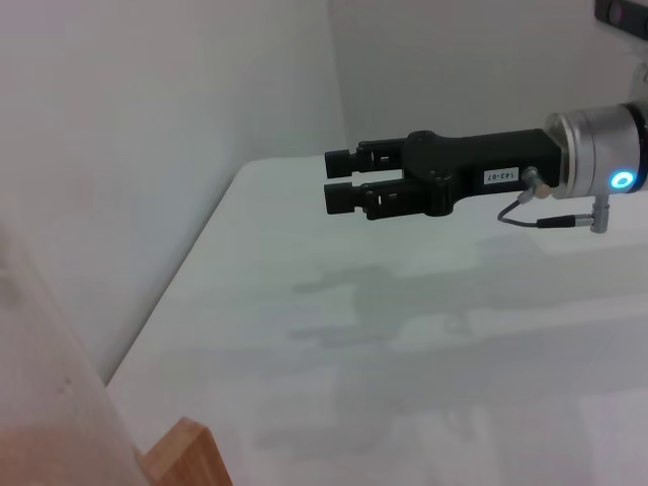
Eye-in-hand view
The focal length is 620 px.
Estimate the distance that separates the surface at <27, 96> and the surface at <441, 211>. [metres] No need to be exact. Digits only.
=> 0.26
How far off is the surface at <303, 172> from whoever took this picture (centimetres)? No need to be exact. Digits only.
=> 68
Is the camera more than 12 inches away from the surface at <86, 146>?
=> yes
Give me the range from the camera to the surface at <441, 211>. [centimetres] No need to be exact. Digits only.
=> 35
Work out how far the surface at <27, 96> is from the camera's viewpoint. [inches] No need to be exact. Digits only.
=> 15
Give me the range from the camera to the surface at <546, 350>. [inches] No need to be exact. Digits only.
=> 17
